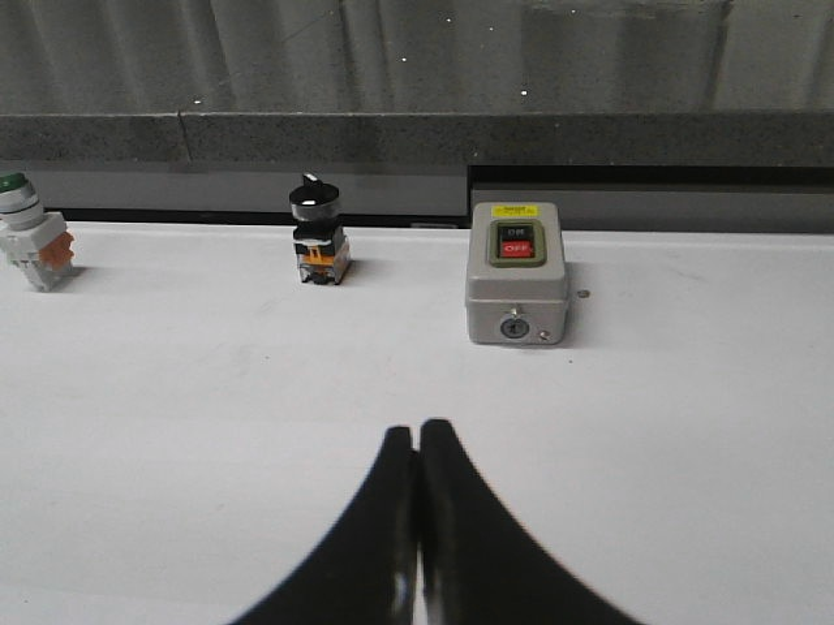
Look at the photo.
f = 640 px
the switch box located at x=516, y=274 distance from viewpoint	36.4 cm
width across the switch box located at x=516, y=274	5.6 cm
